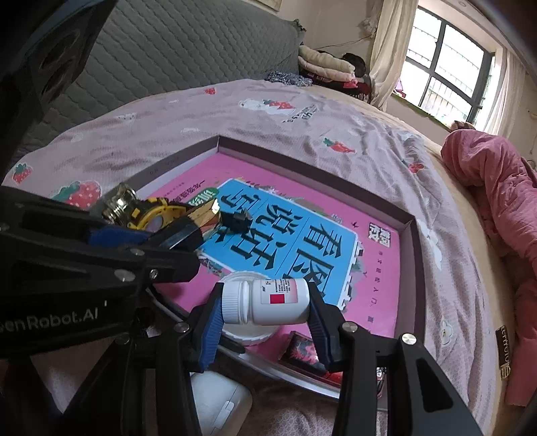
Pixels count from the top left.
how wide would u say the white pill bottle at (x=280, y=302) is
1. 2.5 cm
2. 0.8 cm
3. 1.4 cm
1.
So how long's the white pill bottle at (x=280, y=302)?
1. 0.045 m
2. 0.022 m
1.
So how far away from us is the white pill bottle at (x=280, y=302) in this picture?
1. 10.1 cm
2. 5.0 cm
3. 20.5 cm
1.
